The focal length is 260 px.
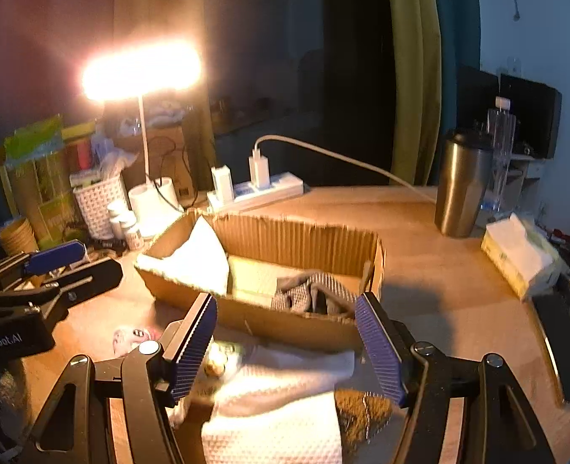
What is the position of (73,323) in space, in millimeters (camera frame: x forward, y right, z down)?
(251, -290, 127)

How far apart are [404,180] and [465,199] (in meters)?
0.647

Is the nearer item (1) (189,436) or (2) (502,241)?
(1) (189,436)

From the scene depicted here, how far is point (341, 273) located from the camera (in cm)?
31.3

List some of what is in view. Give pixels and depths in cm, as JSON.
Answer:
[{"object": "white waffle-textured cloth", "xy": [277, 429], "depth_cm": 14.3}]

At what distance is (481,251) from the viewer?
1.056ft

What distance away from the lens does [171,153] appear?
469 millimetres

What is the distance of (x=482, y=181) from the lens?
293mm

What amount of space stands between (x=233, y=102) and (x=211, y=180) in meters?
0.289

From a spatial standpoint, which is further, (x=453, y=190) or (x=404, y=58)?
(x=404, y=58)

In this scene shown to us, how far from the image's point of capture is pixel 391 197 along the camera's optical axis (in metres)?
0.497

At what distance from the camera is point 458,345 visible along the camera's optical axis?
0.208 meters

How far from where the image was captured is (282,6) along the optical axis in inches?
25.17

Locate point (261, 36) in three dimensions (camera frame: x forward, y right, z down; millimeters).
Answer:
(656, -77, -621)

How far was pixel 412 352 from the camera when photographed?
0.071 metres

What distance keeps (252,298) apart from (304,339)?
97 millimetres

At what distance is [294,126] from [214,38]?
15.62 inches

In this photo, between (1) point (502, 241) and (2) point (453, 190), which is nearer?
(1) point (502, 241)
